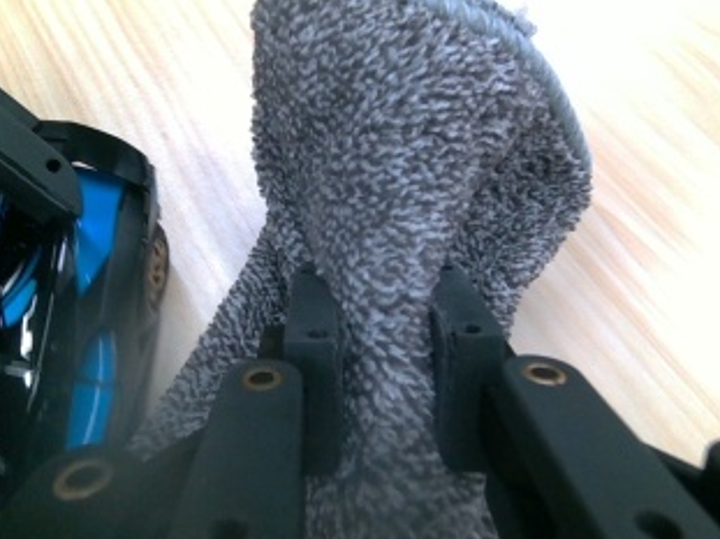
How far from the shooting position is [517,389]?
0.207 feet

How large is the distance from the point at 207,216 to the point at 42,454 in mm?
81

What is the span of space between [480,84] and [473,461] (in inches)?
2.13

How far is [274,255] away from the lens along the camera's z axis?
0.327 ft

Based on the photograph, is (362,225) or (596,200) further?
(596,200)

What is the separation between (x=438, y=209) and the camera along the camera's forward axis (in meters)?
0.07

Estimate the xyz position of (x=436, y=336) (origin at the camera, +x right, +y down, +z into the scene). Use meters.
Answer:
(0.011, 0.010, 0.073)

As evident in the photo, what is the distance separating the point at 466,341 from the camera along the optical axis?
6.9 cm

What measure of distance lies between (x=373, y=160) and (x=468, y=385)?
34 millimetres

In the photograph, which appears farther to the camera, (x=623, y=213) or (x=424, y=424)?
(x=623, y=213)

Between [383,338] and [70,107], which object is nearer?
[383,338]

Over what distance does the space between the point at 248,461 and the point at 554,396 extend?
0.121ft

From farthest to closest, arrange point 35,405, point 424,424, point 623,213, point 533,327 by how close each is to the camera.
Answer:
point 623,213 > point 533,327 > point 35,405 > point 424,424

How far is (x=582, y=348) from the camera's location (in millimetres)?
155

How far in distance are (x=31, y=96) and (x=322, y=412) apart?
0.17 meters

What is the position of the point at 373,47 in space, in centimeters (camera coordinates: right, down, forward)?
(0.2, -3.2, 7.3)

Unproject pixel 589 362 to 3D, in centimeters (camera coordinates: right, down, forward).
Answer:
(6.8, 2.7, 15.3)

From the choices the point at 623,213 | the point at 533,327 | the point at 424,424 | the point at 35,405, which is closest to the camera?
the point at 424,424

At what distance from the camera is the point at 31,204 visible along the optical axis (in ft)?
0.35

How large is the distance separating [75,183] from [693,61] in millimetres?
233

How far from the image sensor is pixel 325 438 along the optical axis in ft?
0.22

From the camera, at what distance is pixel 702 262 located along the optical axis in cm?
17.2

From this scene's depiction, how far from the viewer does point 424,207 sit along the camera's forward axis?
0.235 feet
